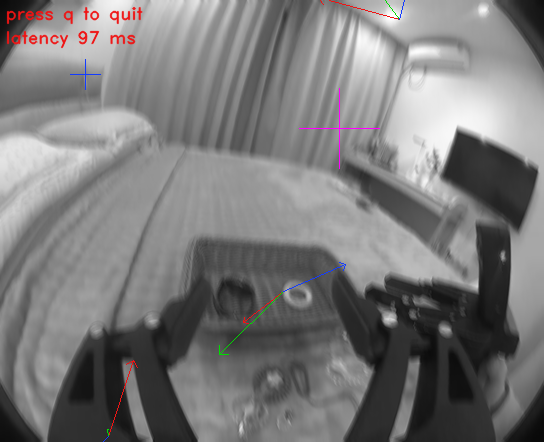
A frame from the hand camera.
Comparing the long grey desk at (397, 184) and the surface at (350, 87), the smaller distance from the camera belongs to the long grey desk at (397, 184).
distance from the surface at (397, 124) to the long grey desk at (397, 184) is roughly 1.08 metres
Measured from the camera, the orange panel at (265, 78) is 1.60 metres away.
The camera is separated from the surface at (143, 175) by 0.67 metres.
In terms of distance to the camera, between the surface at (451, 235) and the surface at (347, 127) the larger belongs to the surface at (347, 127).
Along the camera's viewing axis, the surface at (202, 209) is 0.58 metres out.
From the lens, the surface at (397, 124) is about 1.97 metres away.
